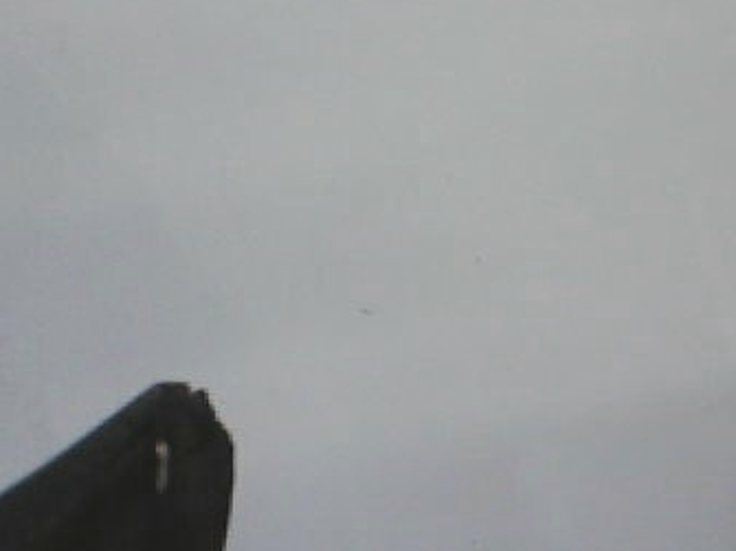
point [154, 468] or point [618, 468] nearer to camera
point [154, 468]
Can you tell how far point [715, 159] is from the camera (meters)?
0.406 meters
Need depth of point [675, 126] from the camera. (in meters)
0.402 meters
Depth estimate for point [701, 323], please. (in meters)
0.427 meters
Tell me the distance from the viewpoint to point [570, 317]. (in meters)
0.426 meters
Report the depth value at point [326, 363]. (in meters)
0.430 meters
